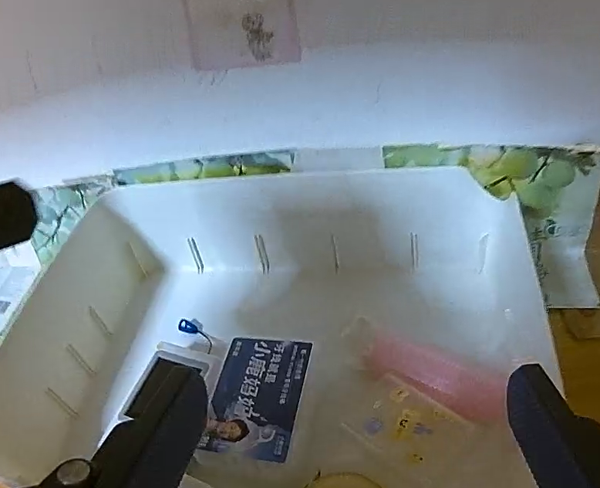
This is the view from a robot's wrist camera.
camera-to-pixel <46, 383> minus camera-to-pixel <547, 392>, in cm?
18.9 centimetres

camera-to-pixel <524, 99> minus camera-to-pixel <112, 461>, in cm?
18.1 centimetres

Distance of pixel <46, 383> relative to pixel <317, 379>, in cm?
18.2 centimetres

Need depth of pixel <325, 266> from the camera. (in cm)
36.2 centimetres

What's the range from the camera to pixel <317, 379>, in cm?
28.2 centimetres

How far do you reckon pixel <325, 266> is from pixel <112, 461>, in cm?
29.1 centimetres

